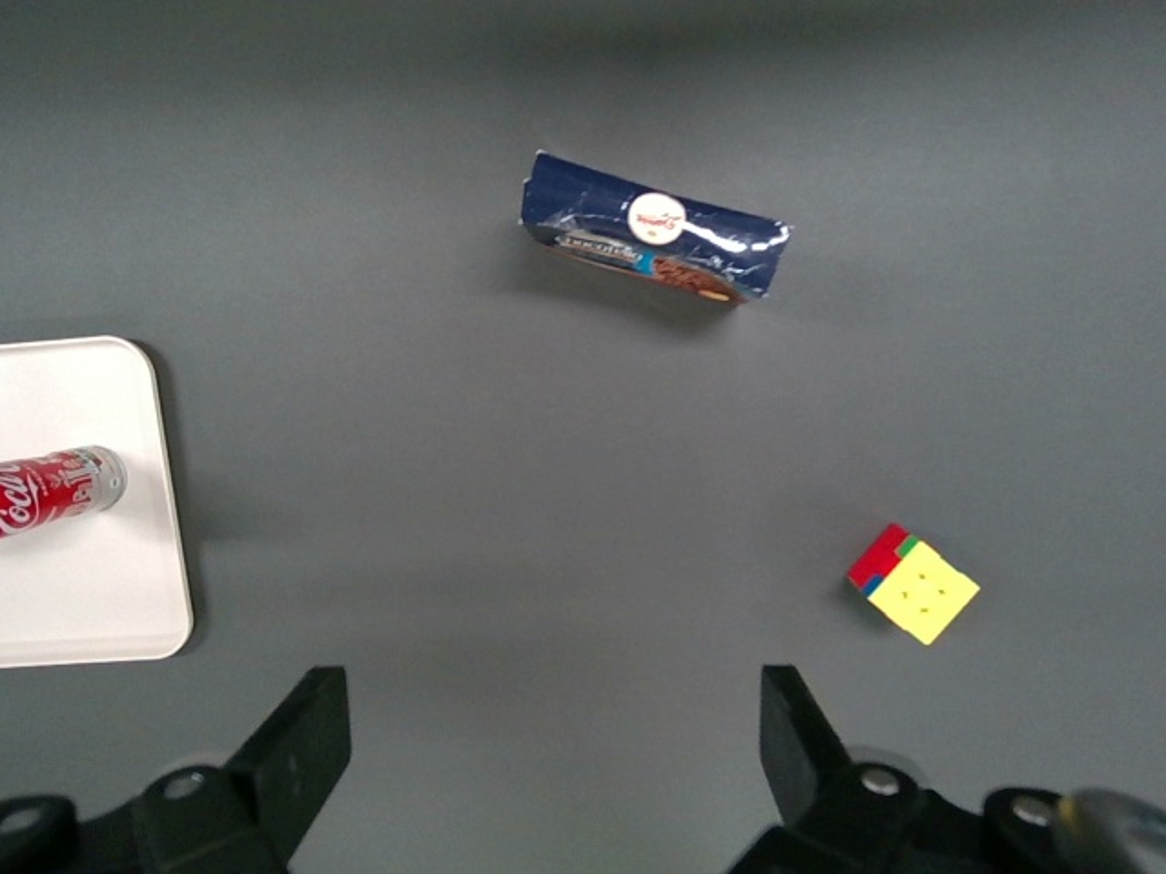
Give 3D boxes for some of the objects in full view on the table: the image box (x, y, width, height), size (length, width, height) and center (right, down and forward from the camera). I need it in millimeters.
1. blue cookie package: [521, 151, 270, 153], [154, 48, 125], [44, -130, 469] mm

